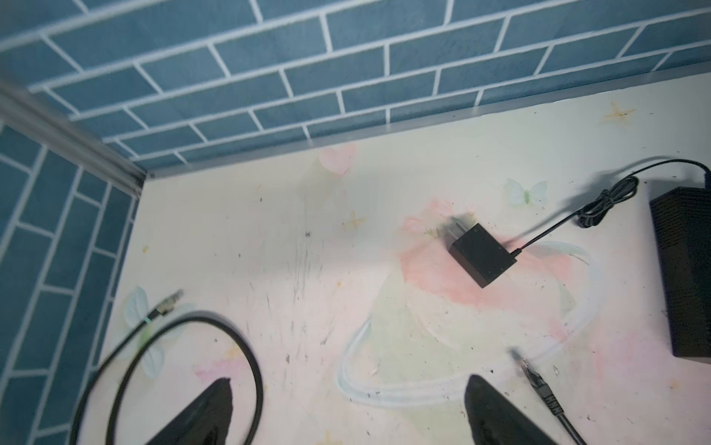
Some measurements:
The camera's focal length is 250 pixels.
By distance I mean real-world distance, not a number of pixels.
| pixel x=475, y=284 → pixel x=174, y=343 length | 35.1 cm. |
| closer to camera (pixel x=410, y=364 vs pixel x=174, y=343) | Pixel x=410, y=364. |
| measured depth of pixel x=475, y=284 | 26.1 cm. |
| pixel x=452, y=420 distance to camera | 22.5 cm. |
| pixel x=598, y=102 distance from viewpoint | 30.8 cm. |
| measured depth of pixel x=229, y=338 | 28.9 cm. |
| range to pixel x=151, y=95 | 31.5 cm. |
